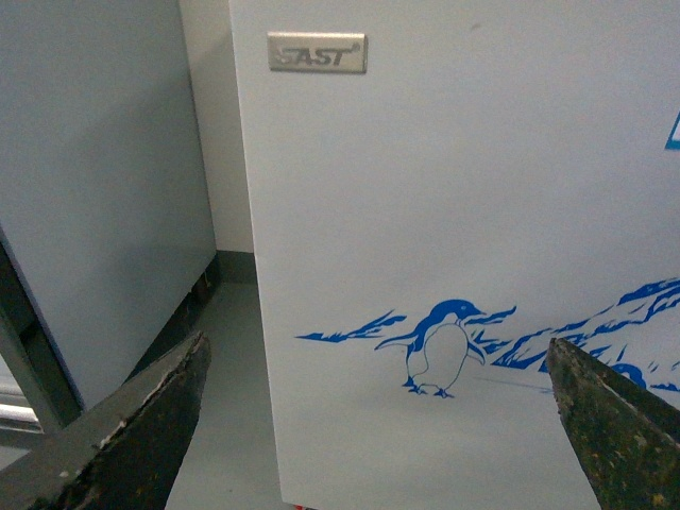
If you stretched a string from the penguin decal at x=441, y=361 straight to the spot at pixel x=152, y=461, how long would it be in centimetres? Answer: 37.6 cm.
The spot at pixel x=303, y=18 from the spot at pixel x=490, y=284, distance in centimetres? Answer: 25.4 cm.
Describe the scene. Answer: A white appliance-like panel with a metallic badge and blue penguin artwork stands in front of the camera. To its left are a grey panel and a strip of grey floor meeting a pale wall. Two dark, speckled gripper fingers reach in from the lower left and lower right.
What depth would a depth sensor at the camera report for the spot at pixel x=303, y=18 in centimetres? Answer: 28.6 cm.
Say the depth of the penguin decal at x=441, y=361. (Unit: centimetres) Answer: 42.1 cm.
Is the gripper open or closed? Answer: It is open.
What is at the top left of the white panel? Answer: A metallic brand badge.
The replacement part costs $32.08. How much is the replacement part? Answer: The replacement part costs $32.08.
